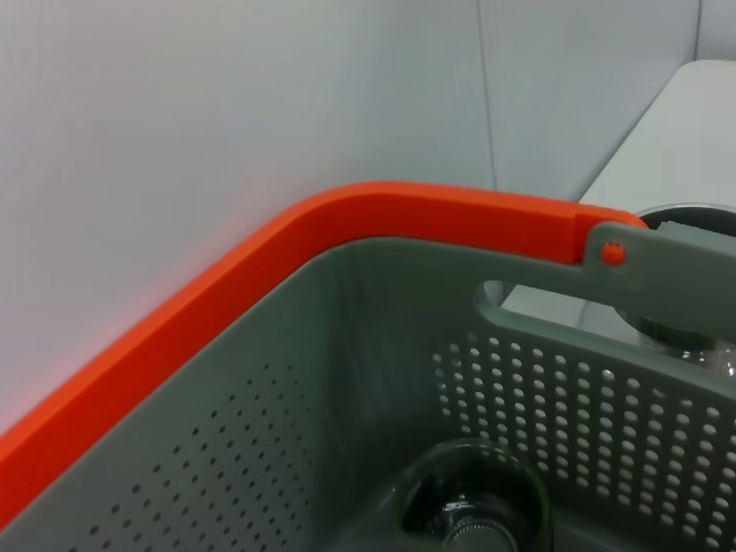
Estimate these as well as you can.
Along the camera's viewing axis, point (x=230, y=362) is 286 millimeters out.
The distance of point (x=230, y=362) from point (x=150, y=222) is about 68 millimeters.
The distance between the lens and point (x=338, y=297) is 317 millimeters.
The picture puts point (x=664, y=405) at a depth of 281 millimeters.
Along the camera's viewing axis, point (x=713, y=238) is 231 millimeters out.
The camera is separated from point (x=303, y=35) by 288 millimeters.
